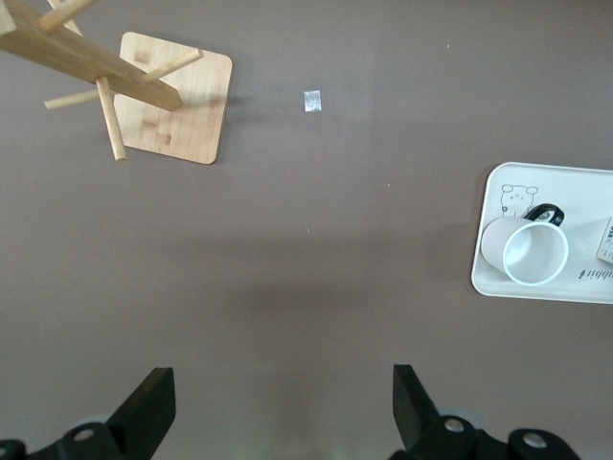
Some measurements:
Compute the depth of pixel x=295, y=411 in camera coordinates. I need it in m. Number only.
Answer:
0.661
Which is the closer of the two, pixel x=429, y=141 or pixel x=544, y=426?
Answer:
pixel x=429, y=141
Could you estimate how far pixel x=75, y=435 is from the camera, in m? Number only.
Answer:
0.102
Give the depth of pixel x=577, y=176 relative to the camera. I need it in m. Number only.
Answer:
0.587
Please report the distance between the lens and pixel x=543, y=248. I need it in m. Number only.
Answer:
0.586
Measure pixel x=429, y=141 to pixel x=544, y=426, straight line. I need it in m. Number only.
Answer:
0.565
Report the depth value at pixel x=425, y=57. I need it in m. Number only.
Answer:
0.549
